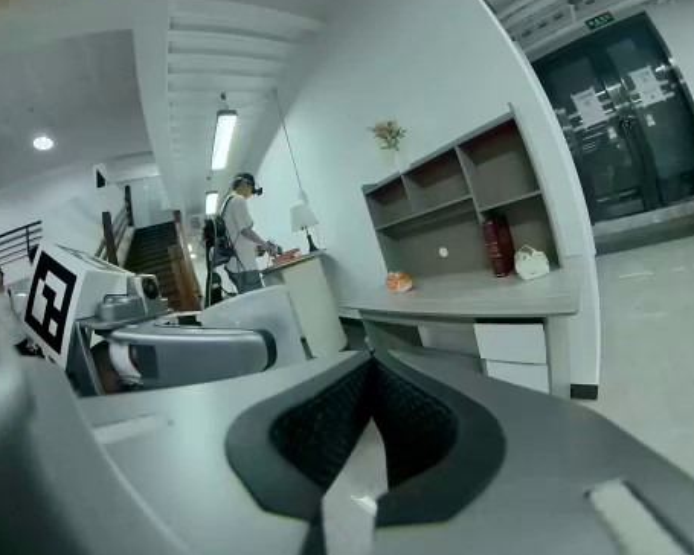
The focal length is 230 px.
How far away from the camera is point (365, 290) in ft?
5.93

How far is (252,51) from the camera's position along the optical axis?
1.43m

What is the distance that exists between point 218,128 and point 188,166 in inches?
55.73

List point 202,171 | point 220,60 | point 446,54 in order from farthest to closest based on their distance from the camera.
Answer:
1. point 202,171
2. point 220,60
3. point 446,54

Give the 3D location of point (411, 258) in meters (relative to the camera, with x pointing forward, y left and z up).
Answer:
(1.319, -0.377, 0.108)

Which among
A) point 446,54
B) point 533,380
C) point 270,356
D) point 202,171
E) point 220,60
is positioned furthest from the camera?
point 202,171

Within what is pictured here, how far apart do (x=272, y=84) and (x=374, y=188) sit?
198.6cm

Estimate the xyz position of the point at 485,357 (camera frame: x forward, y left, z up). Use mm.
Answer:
(635, -423, -263)

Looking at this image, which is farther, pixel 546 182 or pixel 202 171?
pixel 202 171

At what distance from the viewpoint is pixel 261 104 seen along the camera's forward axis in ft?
7.17

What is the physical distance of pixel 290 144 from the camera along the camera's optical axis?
203.2 cm

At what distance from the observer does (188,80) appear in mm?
1469

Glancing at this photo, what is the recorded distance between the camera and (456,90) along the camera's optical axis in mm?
748

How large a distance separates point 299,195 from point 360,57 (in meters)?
1.34

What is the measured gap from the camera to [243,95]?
1.95 m

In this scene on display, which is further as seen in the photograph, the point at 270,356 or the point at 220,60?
the point at 220,60

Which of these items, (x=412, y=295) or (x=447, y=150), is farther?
(x=412, y=295)

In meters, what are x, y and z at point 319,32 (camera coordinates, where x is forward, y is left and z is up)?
(1.241, 0.289, 1.915)

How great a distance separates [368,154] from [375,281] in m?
0.87

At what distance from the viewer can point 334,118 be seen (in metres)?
1.43

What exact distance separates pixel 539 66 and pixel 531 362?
1859mm

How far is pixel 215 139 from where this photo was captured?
81.03 inches

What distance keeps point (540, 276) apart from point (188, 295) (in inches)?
117.96
